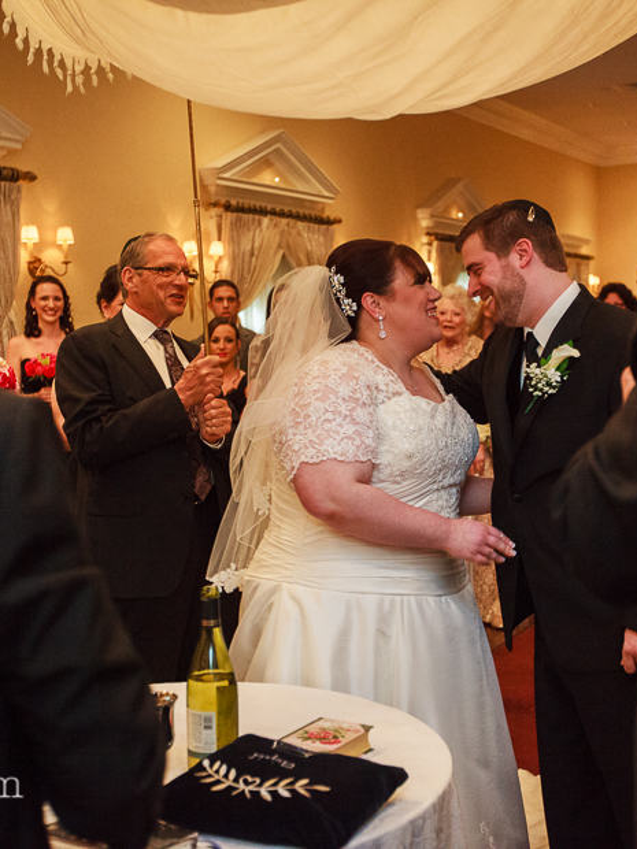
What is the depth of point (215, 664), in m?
1.779
